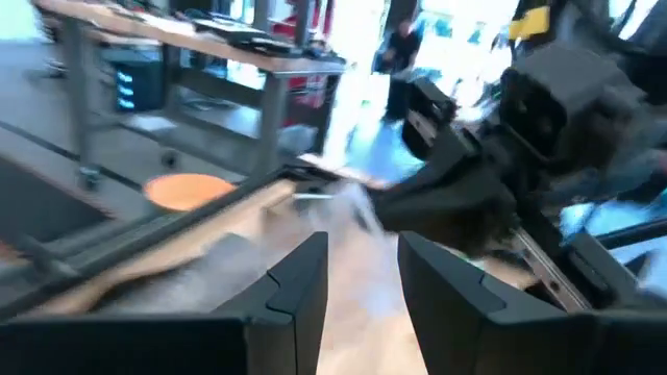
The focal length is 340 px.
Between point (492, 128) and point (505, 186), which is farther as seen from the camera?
point (492, 128)

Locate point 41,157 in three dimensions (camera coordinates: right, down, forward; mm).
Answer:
(-1922, -214, 2179)

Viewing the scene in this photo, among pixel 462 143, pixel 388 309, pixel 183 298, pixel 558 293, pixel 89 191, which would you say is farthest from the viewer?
pixel 89 191

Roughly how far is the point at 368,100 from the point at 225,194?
3206 mm

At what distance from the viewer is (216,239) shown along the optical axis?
1.611 ft

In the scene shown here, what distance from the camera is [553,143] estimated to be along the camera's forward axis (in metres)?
0.178

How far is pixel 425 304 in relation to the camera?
0.274 ft

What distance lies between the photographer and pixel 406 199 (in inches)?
7.76

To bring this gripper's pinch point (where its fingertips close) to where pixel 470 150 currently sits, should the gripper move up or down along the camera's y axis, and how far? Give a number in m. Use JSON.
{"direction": "up", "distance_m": 0.043}

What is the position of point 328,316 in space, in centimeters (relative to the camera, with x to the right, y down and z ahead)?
(-0.8, 15.0, 40.3)

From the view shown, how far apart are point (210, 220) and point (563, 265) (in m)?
0.478

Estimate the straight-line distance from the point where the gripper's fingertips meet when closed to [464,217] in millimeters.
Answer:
112

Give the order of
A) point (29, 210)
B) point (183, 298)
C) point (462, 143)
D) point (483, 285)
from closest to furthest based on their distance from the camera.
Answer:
point (483, 285), point (462, 143), point (183, 298), point (29, 210)

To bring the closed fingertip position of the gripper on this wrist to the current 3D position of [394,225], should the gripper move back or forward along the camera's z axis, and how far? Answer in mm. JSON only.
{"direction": "forward", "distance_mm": 85}

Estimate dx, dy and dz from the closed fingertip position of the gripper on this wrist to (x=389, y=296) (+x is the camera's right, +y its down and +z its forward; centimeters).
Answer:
(6.2, 12.4, 34.5)

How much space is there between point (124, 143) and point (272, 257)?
275.0cm

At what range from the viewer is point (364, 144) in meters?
3.548

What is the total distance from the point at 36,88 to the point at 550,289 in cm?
441.5

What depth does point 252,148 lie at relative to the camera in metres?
2.055

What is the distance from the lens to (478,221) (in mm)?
196

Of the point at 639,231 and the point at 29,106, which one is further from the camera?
the point at 29,106

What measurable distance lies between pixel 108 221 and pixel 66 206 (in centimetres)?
26.9

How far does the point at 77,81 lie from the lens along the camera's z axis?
168.7cm

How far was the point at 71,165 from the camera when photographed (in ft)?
7.130

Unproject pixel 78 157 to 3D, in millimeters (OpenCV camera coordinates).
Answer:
(-1494, -190, 1942)

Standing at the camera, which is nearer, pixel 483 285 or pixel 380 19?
pixel 483 285

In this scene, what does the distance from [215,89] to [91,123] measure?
0.696 metres
